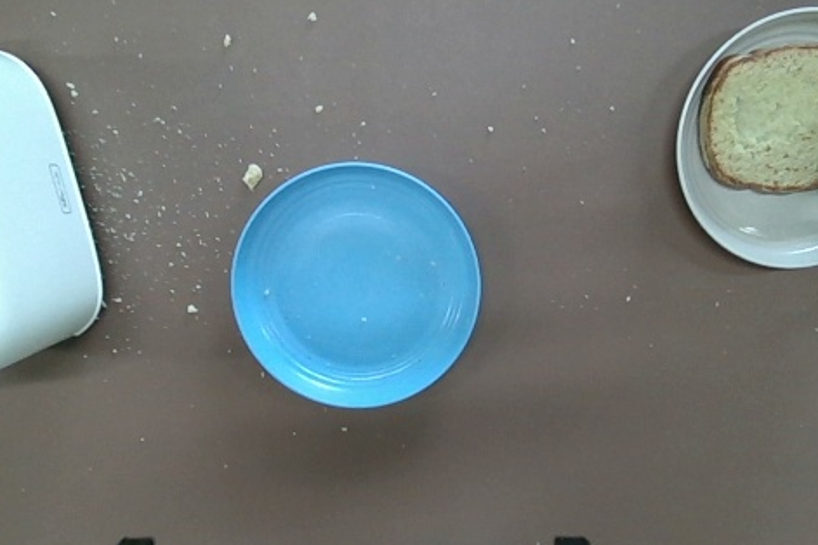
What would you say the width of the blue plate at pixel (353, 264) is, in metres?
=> about 0.198 metres
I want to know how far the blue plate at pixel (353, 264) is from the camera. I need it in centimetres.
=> about 55.1 centimetres
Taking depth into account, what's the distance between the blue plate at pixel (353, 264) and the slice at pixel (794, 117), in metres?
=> about 0.359 metres
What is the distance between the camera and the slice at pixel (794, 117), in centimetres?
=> about 51.0 centimetres
